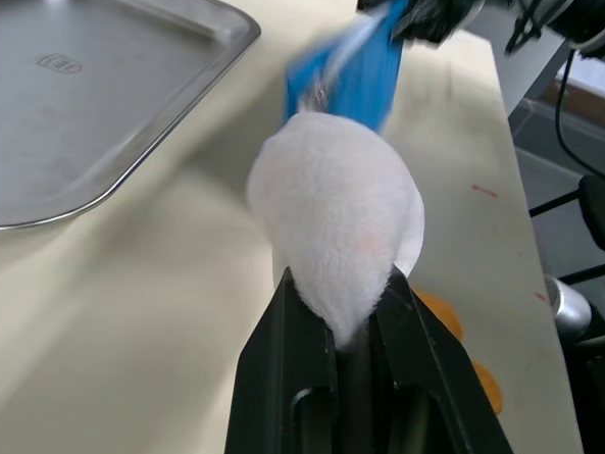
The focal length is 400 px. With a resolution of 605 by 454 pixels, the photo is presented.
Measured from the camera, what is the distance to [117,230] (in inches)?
7.38

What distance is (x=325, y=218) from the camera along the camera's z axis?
6.9 cm

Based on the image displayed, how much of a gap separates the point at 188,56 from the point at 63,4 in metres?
0.12

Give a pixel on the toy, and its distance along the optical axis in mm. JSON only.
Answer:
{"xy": [337, 204], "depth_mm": 70}

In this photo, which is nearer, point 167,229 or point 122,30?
point 167,229

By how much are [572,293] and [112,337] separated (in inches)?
17.39

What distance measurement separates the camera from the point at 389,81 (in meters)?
0.27

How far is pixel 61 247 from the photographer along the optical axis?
0.17m

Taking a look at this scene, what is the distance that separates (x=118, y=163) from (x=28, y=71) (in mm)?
116

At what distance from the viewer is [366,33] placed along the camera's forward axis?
0.22 m

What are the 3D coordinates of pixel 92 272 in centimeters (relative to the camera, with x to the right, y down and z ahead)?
(-9.0, 2.0, 16.9)

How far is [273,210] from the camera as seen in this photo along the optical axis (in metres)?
0.08

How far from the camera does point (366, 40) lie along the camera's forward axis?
0.22 m

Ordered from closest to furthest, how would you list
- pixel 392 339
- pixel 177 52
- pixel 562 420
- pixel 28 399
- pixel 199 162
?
pixel 392 339, pixel 28 399, pixel 562 420, pixel 199 162, pixel 177 52

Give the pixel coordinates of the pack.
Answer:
(352, 67)

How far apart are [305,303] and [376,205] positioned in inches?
0.85

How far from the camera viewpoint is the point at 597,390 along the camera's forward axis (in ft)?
1.00

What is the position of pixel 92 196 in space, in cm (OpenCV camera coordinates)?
(-10.3, -1.5, 19.4)

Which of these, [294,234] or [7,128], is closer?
[294,234]
